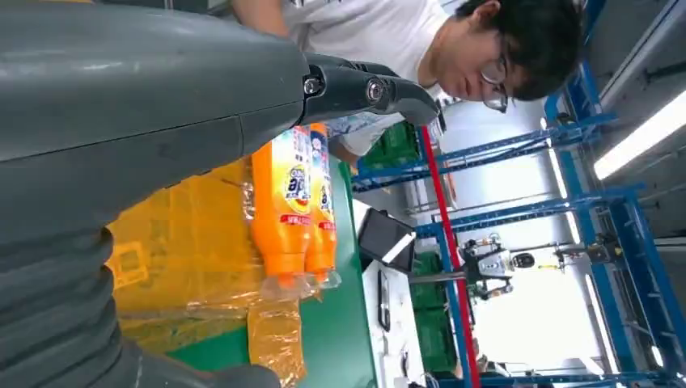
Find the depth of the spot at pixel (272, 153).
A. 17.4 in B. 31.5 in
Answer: A.
